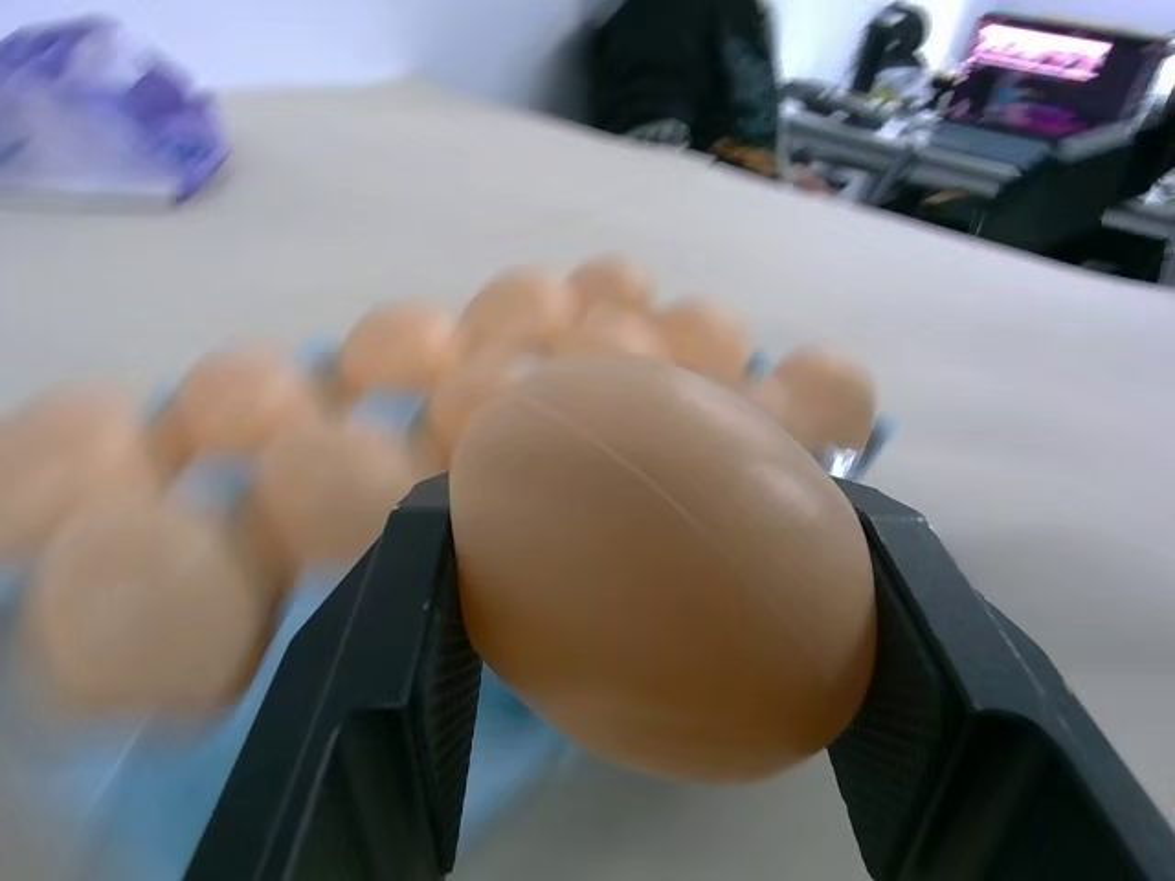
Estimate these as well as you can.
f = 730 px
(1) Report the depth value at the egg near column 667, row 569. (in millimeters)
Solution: 68 mm
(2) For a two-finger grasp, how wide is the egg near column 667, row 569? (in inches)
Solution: 1.9 in
